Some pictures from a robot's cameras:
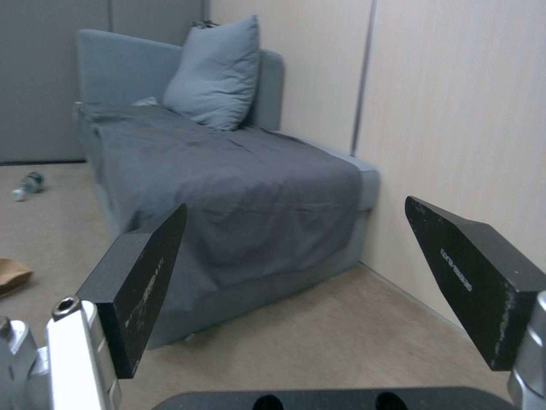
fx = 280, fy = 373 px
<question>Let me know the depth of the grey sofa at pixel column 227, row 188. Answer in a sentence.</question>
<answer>The picture puts the grey sofa at pixel column 227, row 188 at a depth of 647 mm.</answer>
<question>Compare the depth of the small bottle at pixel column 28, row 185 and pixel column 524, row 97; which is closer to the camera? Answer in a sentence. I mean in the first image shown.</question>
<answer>From the camera's viewpoint, the closer of the small bottle at pixel column 28, row 185 and pixel column 524, row 97 is pixel column 524, row 97.</answer>
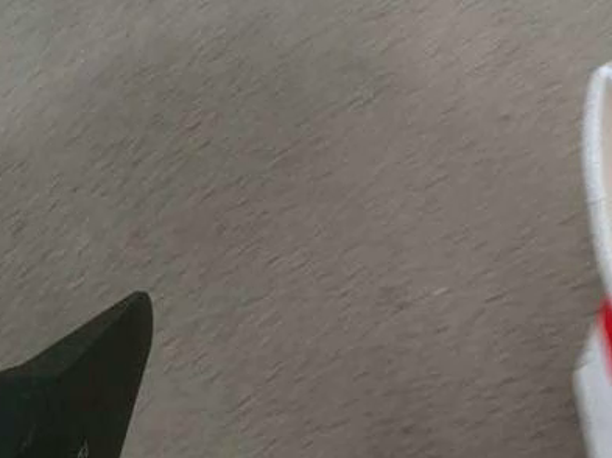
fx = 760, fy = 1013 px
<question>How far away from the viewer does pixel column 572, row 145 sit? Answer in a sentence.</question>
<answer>Pixel column 572, row 145 lies at roughly 339 mm from the camera.</answer>
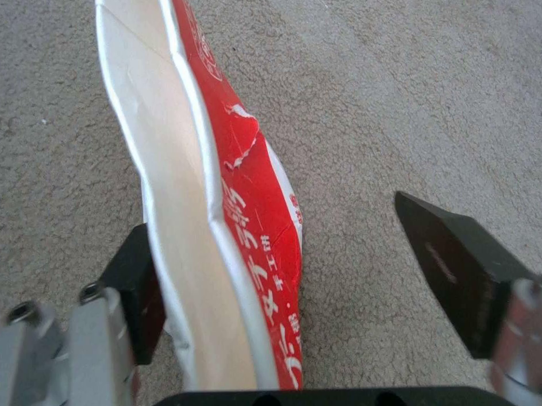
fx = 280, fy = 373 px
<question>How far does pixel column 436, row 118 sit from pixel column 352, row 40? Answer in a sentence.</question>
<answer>The direct distance between pixel column 352, row 40 and pixel column 436, row 118 works out to 83 mm.</answer>
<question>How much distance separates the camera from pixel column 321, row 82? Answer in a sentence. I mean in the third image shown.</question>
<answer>From where the picture was taken, pixel column 321, row 82 is about 212 mm away.</answer>
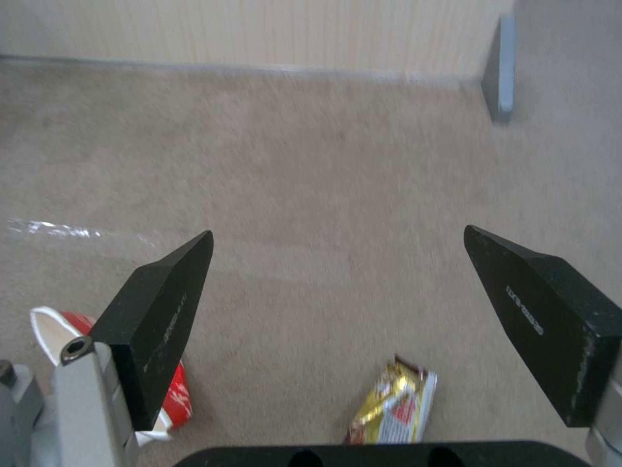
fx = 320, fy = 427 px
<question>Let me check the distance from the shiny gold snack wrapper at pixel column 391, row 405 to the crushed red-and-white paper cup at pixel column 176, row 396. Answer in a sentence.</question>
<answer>The straight-line distance between the shiny gold snack wrapper at pixel column 391, row 405 and the crushed red-and-white paper cup at pixel column 176, row 396 is 213 mm.</answer>
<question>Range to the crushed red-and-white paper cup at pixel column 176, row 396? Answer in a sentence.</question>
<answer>The z-distance from the camera to the crushed red-and-white paper cup at pixel column 176, row 396 is 318 mm.</answer>
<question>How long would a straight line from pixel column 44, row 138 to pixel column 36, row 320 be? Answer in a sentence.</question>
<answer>Taking depth into account, pixel column 44, row 138 and pixel column 36, row 320 are 455 mm apart.</answer>
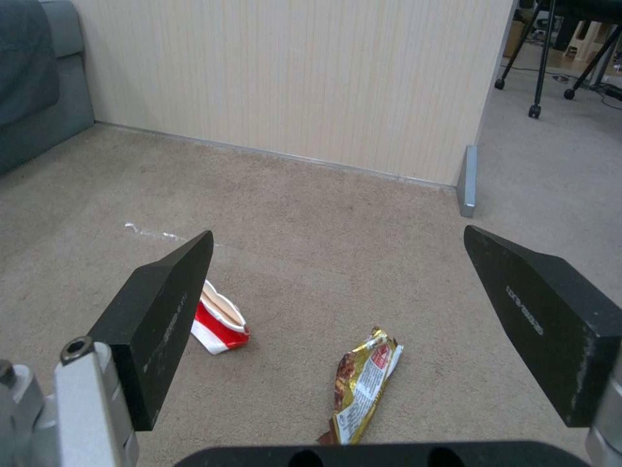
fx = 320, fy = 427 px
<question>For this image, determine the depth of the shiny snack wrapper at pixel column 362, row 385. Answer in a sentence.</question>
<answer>Looking through the camera, the shiny snack wrapper at pixel column 362, row 385 is about 470 mm away.</answer>
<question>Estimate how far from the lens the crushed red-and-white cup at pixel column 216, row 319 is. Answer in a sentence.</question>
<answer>The crushed red-and-white cup at pixel column 216, row 319 lies at roughly 477 mm from the camera.</answer>
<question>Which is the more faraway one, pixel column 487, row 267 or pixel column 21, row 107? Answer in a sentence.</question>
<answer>As for pixel column 487, row 267 and pixel column 21, row 107, the farther away is pixel column 21, row 107.</answer>
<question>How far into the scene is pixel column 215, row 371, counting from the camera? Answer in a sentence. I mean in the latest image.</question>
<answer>The picture puts pixel column 215, row 371 at a depth of 494 mm.</answer>
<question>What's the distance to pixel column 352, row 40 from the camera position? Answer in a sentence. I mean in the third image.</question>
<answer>Pixel column 352, row 40 lies at roughly 235 mm from the camera.</answer>
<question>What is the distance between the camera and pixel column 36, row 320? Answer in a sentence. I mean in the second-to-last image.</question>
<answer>The depth at pixel column 36, row 320 is 297 mm.</answer>
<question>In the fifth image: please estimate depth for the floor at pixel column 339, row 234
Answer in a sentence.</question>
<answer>In camera coordinates, the floor at pixel column 339, row 234 has a depth of 778 mm.</answer>
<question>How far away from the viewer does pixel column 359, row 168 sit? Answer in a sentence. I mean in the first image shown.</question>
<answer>The estimated depth of pixel column 359, row 168 from the camera is 955 mm.</answer>
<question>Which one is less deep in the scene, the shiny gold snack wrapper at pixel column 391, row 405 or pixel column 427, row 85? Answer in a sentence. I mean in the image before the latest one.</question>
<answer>In the depth comparison of the shiny gold snack wrapper at pixel column 391, row 405 and pixel column 427, row 85, the closer one is the shiny gold snack wrapper at pixel column 391, row 405.</answer>
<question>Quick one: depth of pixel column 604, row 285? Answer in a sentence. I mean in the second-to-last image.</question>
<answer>Along the camera's viewing axis, pixel column 604, row 285 is 418 mm out.</answer>
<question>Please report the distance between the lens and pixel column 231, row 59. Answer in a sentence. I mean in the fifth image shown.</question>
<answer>Along the camera's viewing axis, pixel column 231, row 59 is 967 mm out.</answer>
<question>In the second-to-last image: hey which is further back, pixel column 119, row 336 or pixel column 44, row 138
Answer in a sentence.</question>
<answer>Of pixel column 119, row 336 and pixel column 44, row 138, the one sitting further away is pixel column 44, row 138.</answer>
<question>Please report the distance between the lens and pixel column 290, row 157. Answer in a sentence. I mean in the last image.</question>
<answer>The range from the camera to pixel column 290, row 157 is 1058 mm.</answer>
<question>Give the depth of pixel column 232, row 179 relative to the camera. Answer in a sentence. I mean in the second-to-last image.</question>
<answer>The z-distance from the camera to pixel column 232, row 179 is 541 mm.</answer>
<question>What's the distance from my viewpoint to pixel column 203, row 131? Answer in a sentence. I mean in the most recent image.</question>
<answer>From the look of it, pixel column 203, row 131 is 1077 mm from the camera.</answer>
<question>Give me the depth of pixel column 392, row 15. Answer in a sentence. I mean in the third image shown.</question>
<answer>The distance from the camera to pixel column 392, row 15 is 258 mm.</answer>
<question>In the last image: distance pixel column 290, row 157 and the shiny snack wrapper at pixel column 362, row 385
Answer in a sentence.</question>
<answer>Pixel column 290, row 157 and the shiny snack wrapper at pixel column 362, row 385 sit about 706 mm from each other.</answer>
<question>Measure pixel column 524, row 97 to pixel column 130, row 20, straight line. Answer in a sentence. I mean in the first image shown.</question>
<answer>As the crow flies, pixel column 524, row 97 to pixel column 130, row 20 is 1826 mm.</answer>
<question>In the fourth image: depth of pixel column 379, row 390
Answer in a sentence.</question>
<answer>Looking through the camera, pixel column 379, row 390 is about 314 mm away.</answer>
